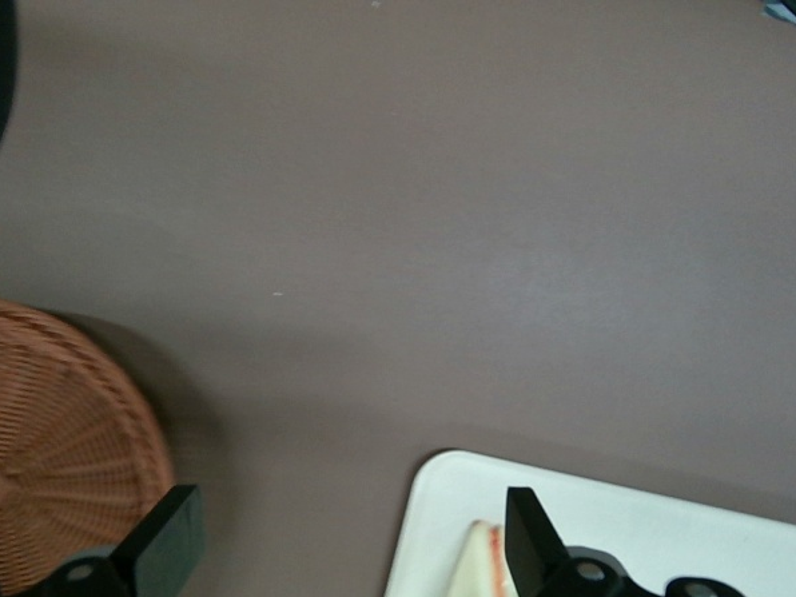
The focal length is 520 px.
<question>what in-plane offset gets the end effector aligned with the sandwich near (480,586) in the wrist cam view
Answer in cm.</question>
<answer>8.2 centimeters to the right, then 19.9 centimeters down</answer>
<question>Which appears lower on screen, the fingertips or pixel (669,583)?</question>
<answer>pixel (669,583)</answer>
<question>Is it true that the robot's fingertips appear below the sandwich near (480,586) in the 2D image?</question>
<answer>no</answer>
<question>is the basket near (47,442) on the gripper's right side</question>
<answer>no</answer>
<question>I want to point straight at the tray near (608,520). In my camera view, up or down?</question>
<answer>down</answer>
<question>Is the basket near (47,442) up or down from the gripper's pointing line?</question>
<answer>down</answer>
